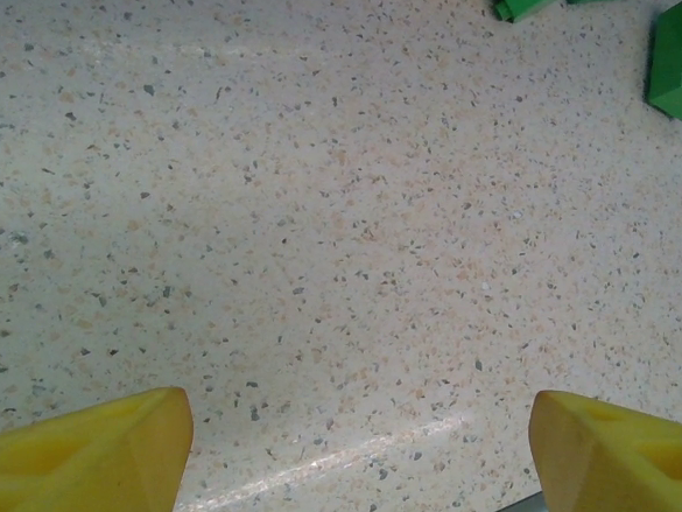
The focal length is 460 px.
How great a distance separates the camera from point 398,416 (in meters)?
0.19

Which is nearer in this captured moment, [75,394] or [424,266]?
[75,394]

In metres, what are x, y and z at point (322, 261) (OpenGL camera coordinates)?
(-0.007, -0.002, -0.182)

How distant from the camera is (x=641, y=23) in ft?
0.91

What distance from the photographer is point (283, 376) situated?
17.1cm

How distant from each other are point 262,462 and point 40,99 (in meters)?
0.15

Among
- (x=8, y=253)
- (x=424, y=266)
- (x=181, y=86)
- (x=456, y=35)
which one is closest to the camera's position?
(x=8, y=253)

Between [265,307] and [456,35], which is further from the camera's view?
[456,35]

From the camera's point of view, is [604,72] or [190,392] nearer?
[190,392]

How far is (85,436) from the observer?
2.84 inches

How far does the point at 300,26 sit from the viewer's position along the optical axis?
0.628 ft

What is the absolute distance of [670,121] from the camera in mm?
275

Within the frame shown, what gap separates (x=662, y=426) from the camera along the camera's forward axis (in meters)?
0.07

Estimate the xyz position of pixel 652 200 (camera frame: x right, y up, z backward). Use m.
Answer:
(0.184, 0.033, -0.260)

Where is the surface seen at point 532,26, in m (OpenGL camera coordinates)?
(0.105, 0.126, -0.242)

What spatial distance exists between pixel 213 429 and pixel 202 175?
0.300ft

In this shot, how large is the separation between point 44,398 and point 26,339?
1.9cm

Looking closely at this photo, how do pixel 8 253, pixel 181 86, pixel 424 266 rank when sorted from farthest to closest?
pixel 424 266 → pixel 181 86 → pixel 8 253

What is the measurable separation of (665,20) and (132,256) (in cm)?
33.0

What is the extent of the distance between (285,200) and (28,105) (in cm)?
9.1

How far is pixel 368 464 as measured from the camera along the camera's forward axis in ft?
0.59

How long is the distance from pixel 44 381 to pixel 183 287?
5.0cm

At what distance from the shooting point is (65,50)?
0.518 feet
